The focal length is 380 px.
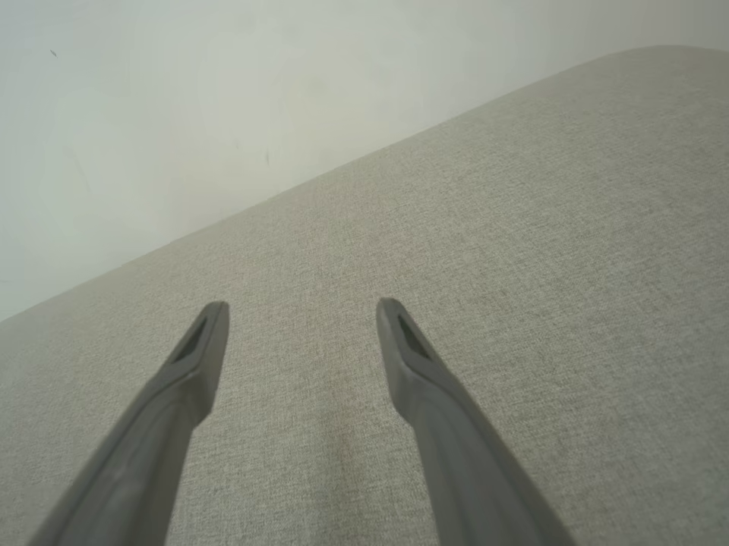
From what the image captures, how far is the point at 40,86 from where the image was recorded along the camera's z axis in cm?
43.3

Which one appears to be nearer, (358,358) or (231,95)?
(358,358)

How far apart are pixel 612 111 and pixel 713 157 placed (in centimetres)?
8.6

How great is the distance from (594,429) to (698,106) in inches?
9.43

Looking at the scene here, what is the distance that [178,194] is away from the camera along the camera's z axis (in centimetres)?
54.9

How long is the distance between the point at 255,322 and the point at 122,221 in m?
0.474

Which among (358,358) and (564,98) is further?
(564,98)

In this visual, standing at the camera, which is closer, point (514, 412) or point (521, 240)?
point (514, 412)

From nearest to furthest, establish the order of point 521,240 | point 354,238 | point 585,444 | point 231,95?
point 585,444
point 521,240
point 354,238
point 231,95

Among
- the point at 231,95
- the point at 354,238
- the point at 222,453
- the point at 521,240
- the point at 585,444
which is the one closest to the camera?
the point at 585,444

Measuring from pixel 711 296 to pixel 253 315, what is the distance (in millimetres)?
228

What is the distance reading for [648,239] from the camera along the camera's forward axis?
7.62 inches

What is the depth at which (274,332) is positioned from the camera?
223 mm

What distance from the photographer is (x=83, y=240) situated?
568 millimetres

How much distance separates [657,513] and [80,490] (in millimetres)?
160

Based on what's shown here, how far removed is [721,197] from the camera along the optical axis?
0.198 metres

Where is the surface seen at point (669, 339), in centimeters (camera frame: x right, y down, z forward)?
(11.9, 2.6, 15.9)

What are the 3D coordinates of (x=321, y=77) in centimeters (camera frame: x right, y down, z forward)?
(-5.7, -25.8, 48.7)

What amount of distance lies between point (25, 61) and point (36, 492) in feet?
1.713

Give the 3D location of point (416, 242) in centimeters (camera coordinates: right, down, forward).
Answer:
(3.2, -1.9, 24.3)

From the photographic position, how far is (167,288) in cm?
31.1

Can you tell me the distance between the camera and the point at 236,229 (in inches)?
14.36

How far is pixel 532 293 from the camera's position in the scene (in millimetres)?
191
